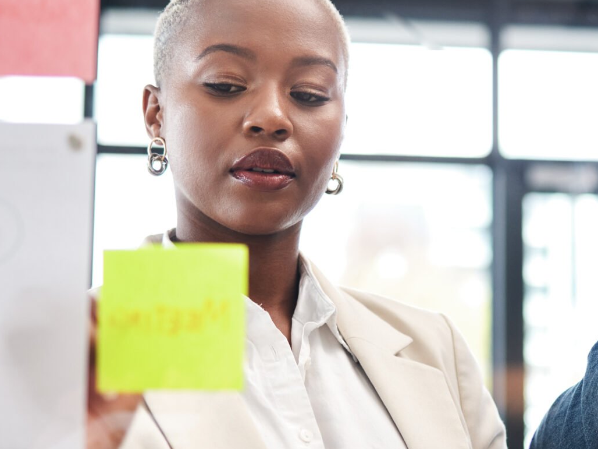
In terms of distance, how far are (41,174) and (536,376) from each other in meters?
1.58

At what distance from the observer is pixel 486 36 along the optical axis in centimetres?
208

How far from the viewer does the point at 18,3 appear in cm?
73

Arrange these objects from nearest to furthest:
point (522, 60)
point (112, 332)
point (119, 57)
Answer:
point (112, 332) → point (119, 57) → point (522, 60)

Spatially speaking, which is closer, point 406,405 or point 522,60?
point 406,405

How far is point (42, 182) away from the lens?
2.40 feet

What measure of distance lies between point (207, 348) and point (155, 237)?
303mm

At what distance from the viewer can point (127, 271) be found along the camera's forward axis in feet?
2.35

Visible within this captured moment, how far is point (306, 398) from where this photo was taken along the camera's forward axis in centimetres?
102

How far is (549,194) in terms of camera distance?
8.15ft

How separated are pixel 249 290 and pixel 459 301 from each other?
4.76ft

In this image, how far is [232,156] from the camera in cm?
100

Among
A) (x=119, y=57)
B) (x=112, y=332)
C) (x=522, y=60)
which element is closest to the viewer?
(x=112, y=332)

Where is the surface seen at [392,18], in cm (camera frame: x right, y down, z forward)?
(19, -41, 198)

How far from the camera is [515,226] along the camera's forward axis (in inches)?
101

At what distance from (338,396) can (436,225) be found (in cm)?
133

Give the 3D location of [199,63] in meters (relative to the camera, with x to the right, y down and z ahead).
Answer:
(-0.10, -0.17, 1.03)

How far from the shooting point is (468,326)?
237 centimetres

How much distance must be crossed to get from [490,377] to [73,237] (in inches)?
74.4

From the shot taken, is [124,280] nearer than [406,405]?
Yes

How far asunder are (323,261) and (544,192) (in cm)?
113

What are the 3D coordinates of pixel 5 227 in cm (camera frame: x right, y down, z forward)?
(-21, 0, 73)

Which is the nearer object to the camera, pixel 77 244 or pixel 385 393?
pixel 77 244
